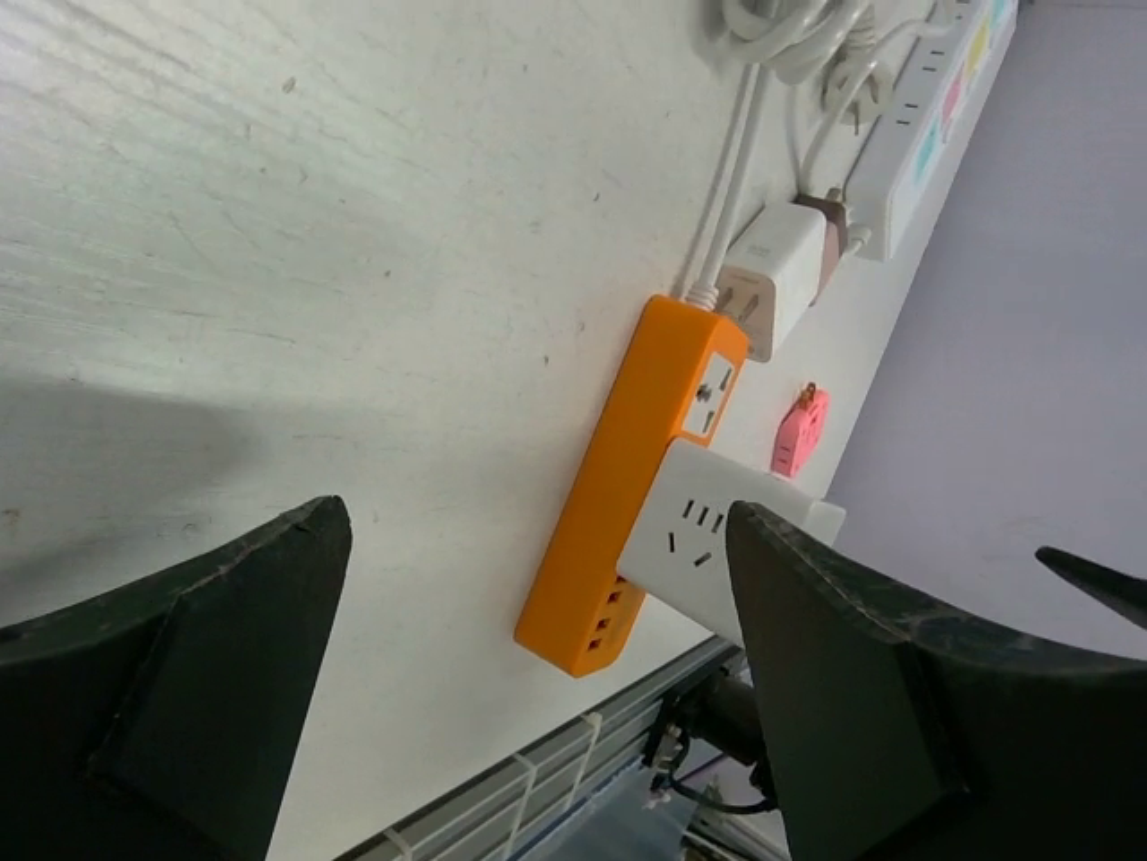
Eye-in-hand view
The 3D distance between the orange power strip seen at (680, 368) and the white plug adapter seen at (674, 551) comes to 0.07 m.
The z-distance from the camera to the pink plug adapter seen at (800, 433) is 0.53 m.
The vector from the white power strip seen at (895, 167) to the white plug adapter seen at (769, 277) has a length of 0.19 m.
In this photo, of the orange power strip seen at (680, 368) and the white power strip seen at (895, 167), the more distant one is the white power strip.
